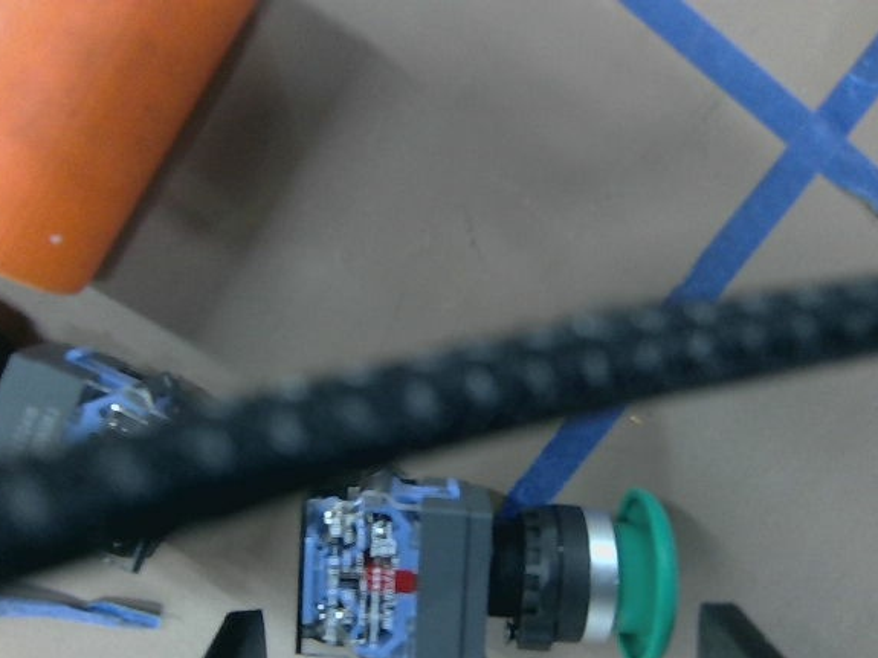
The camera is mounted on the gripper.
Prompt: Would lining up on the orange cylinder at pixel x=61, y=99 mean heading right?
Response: No

